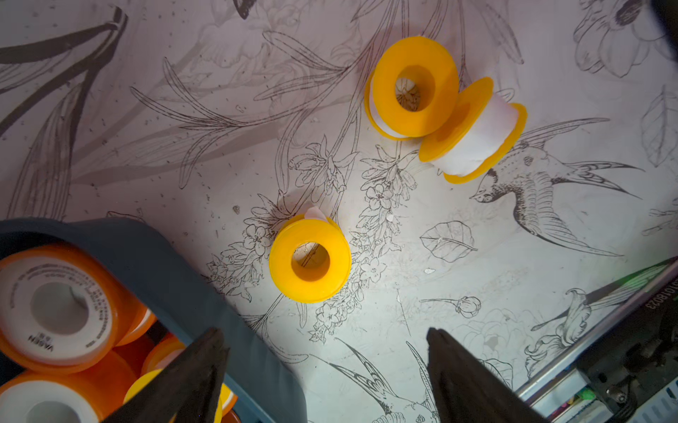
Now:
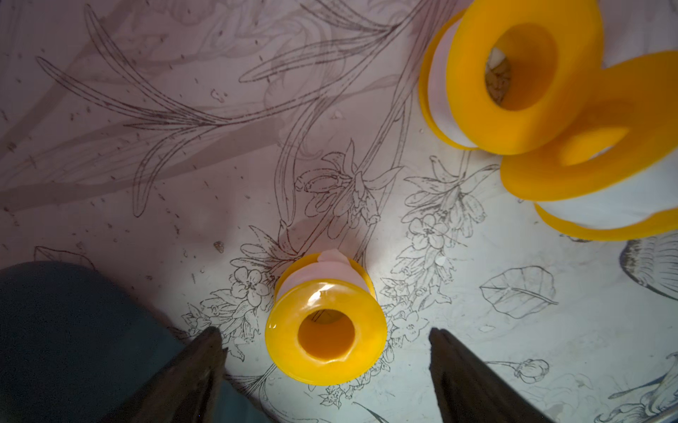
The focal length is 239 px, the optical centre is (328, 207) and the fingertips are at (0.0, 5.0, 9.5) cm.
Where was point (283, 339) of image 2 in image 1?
[281, 267]
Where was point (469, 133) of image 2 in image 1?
[390, 124]
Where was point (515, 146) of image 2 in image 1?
[418, 131]
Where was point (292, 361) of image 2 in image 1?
[288, 283]
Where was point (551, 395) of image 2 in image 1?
[486, 328]
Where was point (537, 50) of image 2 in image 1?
[426, 79]
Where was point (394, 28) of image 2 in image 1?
[346, 68]
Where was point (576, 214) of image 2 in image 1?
[453, 168]
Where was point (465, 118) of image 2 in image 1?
[386, 115]
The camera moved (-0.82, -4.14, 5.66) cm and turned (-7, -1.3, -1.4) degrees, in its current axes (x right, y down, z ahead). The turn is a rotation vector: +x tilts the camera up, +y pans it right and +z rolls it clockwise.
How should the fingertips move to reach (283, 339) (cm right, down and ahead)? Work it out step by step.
In image 1: (281, 267)
Lens distortion: small
With the camera's turn undone = (281, 267) rotated by (7, 1.3, 1.4) degrees = (287, 235)
Shift in y = 235 - 339 = -104 px
Pixels from centre = 235 - 207 = 28 px
Depth = (focal length * move down - pixels from centre * move ahead) / shift = (239 * (-4.14) - 28 * 5.66) / (-104) = (-989.46 - 158.48) / (-104) = -1147.94 / (-104) = 11.0 cm
Right of the camera ≈ -2.1 cm
Down from the camera ≈ 5.7 cm
Offset = (right, down, depth) - fingertips = (-2.1, 5.7, 11.0) - (0.0, 5.0, 9.5) = (-2.1, 0.7, 1.5) cm
Between the fingers? maybe
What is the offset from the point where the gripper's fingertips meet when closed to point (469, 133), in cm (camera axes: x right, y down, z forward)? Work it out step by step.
In image 1: (390, 124)
Lens distortion: small
With the camera's turn undone = (390, 124) rotated by (7, 1.3, 1.4) degrees = (402, 91)
Shift in x = 402 - 469 = -67 px
Pixels from centre = 402 - 328 = 74 px
Depth = (focal length * move right - pixels from centre * move ahead) / shift = (239 * (-0.82) - 74 * 5.66) / (-67) = (-195.98 - 418.84) / (-67) = -614.82 / (-67) = 9.2 cm
Right of the camera ≈ 5.5 cm
Down from the camera ≈ -2.7 cm
Offset = (right, down, depth) - fingertips = (5.5, -2.7, 9.2) - (0.0, 5.0, 9.5) = (5.5, -7.7, -0.3) cm
Between the fingers? no
